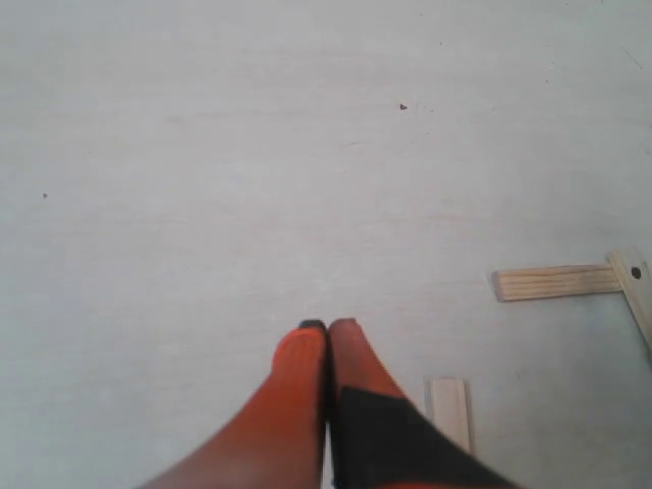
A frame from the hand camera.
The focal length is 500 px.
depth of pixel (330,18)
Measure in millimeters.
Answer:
Estimated at 364 millimeters.
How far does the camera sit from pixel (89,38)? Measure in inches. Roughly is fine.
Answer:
Roughly 12 inches from the viewpoint.
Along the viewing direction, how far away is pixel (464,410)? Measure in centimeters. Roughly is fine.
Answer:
The depth is 27 centimeters.
